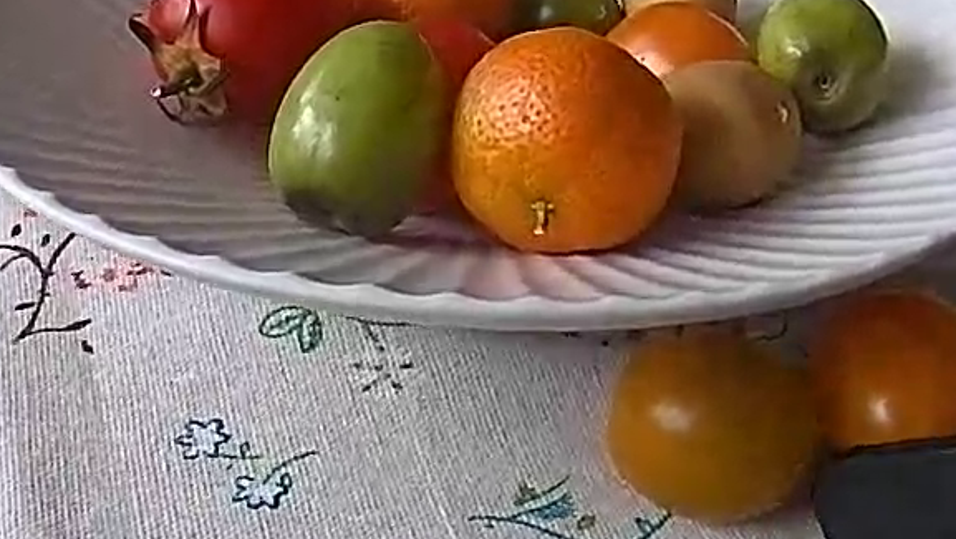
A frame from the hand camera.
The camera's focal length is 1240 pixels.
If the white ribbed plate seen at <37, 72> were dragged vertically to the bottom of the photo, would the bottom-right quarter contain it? no
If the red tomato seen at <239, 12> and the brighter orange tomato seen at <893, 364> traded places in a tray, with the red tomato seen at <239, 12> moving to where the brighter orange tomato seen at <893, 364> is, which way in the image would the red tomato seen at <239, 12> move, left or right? right
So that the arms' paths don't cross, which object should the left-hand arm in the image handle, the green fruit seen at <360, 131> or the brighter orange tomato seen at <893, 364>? the green fruit
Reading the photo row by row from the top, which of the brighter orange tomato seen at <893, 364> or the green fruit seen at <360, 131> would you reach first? the green fruit
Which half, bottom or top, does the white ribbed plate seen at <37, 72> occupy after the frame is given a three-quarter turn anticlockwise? top
